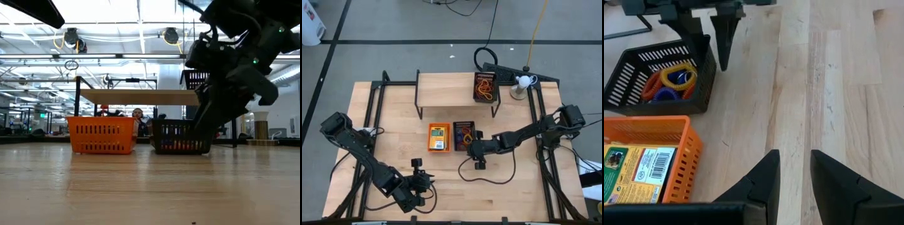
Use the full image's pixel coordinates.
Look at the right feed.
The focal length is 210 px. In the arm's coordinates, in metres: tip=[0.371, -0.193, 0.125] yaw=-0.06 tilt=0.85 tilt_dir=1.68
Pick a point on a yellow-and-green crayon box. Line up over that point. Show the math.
Yellow-and-green crayon box: pixel (629, 171)
Where the gripper would land: (807, 196)
Error right in the picture ≈ -0.199 m
Error up in the picture ≈ 0.026 m
Picture right, in the arm's axes = (cos(yaw), sin(yaw)) = (cos(-0.06), sin(-0.06)) = (0.998, -0.060)
Picture up, in the arm's axes = (-sin(yaw), cos(yaw)) = (0.060, 0.998)
Move = error right * picture right + error up * picture up = -0.199 * (0.998, -0.060) + 0.026 * (0.060, 0.998) = (-0.197, 0.038) m
Target = tip + move = (0.371, -0.193) + (-0.197, 0.038) = (0.174, -0.155) m
Distance to move = sqrt((-0.197)^2 + 0.038^2) = 0.201 m
Already lined up (within 0.02 m)? 0.201 >= 0.02, so no
